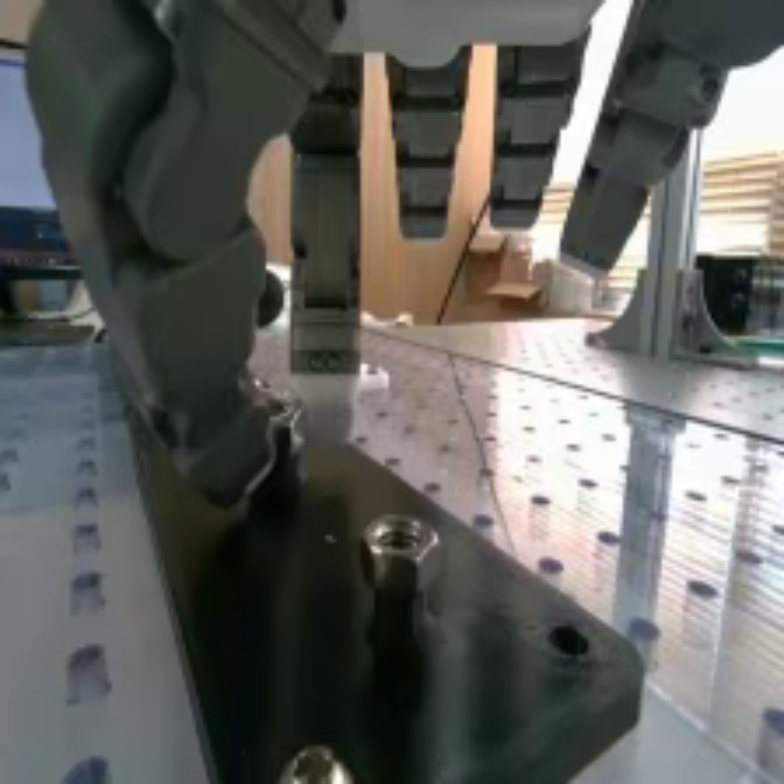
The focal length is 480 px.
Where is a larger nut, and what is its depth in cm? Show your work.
Location: (400, 558)
Opposite edges: (362, 554), (439, 554)
Size in the image = 439 − 362 = 77 px
True size ≈ 1.3 cm
Distance from the camera = focal length × true size / size in the image = 480 × 1.3 / 77 = 8.1 cm
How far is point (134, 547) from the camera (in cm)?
12.4
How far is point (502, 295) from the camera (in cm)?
303.8
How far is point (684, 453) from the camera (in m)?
0.20
